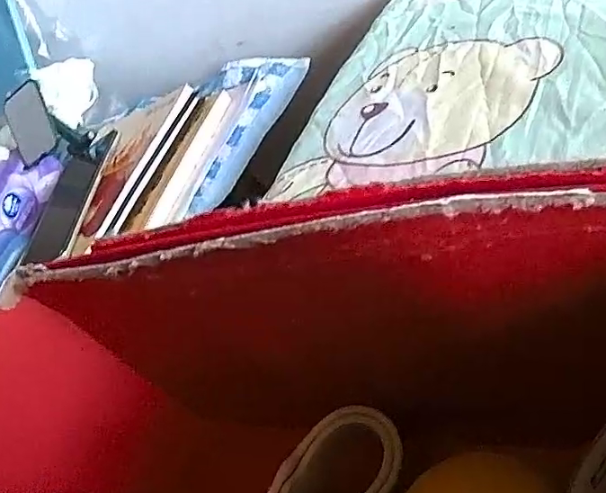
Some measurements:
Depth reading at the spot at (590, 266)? That's 5.0 inches.
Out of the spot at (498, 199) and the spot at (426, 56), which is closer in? The spot at (498, 199) is the nearer one.
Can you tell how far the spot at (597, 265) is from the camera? It's about 5.0 inches away.
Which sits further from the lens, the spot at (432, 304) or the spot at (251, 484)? That would be the spot at (251, 484).
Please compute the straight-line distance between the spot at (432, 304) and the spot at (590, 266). 1.7 inches
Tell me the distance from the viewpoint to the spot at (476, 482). The camera is 6.4 inches from the spot at (476, 482).
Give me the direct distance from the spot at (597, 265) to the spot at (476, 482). Looks like 2.7 inches.
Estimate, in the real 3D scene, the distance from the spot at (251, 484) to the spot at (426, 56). 11.3 inches
